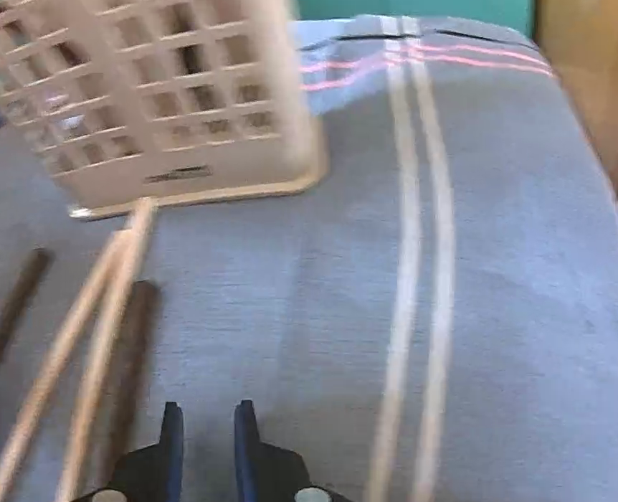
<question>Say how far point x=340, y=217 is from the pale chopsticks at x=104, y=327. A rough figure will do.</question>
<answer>roughly 11 cm</answer>
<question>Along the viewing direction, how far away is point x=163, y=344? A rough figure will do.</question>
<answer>15 cm, roughly.</answer>
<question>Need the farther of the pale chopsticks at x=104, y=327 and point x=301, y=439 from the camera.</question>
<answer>The pale chopsticks at x=104, y=327 is more distant.</answer>
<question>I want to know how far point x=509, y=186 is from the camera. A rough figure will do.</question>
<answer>That's 17 cm.</answer>
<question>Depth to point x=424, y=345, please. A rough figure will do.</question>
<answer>Around 14 cm.</answer>
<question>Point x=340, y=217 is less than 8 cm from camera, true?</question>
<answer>no</answer>
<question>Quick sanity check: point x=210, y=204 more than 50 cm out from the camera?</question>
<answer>no</answer>
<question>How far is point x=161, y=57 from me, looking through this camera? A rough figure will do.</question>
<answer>Maybe 15 cm.</answer>
